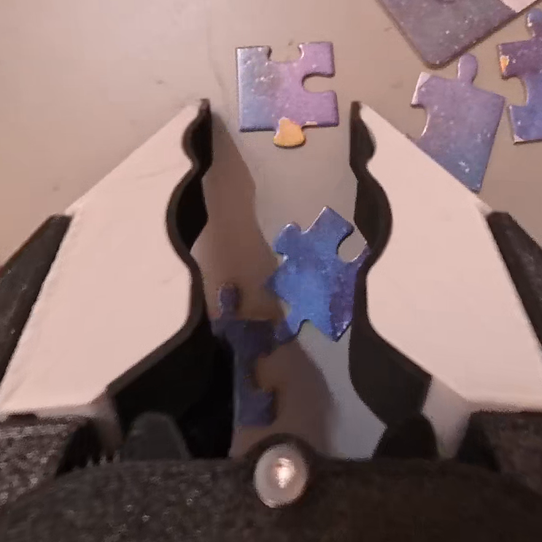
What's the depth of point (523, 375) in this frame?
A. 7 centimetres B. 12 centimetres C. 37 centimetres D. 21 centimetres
A
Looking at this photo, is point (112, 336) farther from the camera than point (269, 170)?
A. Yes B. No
B
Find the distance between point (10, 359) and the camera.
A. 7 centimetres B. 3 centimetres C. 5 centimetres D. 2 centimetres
A
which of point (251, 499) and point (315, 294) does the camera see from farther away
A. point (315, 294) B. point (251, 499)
A
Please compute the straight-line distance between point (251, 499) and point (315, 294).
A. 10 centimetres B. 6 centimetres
A
